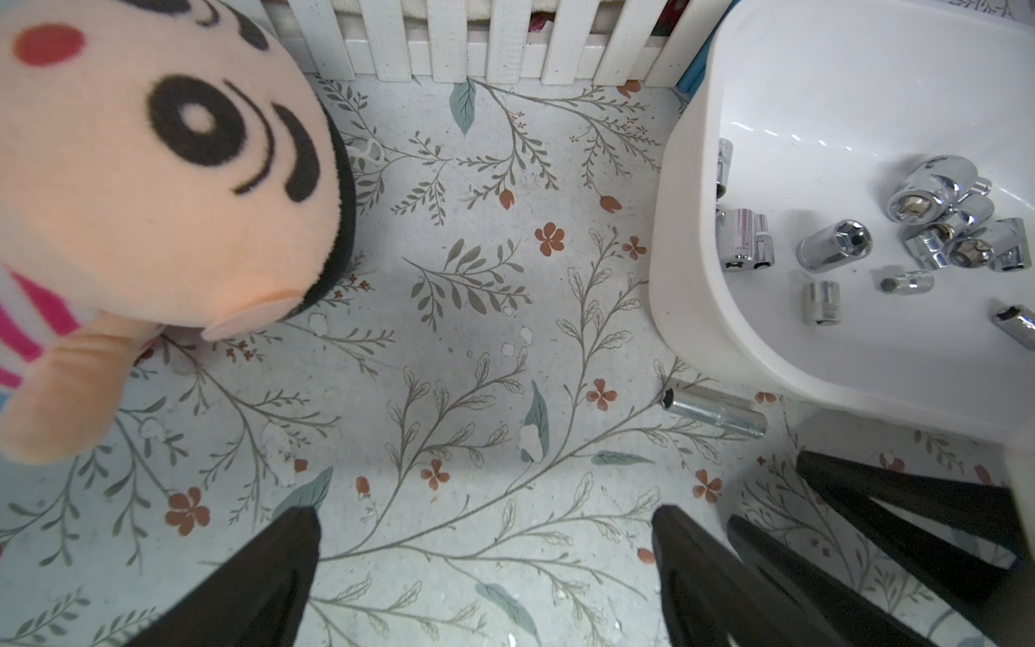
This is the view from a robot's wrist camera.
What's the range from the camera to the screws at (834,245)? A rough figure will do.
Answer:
0.18 m
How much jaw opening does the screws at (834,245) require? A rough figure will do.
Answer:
0.02 m
